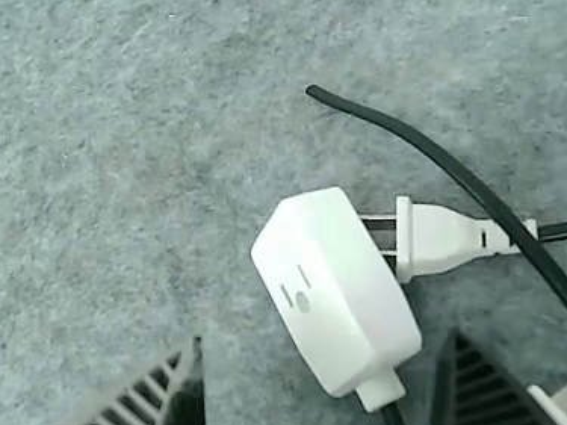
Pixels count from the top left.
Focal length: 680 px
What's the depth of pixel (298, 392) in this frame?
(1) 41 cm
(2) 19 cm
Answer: 2
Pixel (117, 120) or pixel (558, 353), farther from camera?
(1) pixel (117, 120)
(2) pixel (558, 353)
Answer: 1
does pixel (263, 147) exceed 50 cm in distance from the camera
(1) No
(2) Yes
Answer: 1
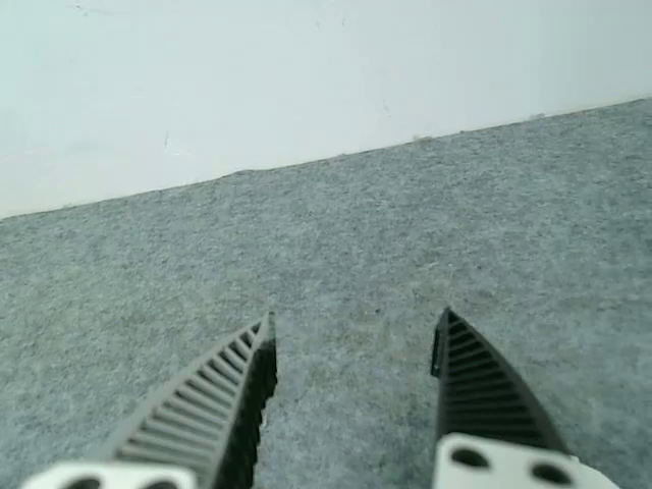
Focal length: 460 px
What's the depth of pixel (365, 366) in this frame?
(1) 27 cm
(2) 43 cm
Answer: 1
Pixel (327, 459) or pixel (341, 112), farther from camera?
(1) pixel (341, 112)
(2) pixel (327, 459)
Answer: 1
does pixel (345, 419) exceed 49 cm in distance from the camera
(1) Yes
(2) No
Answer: 2
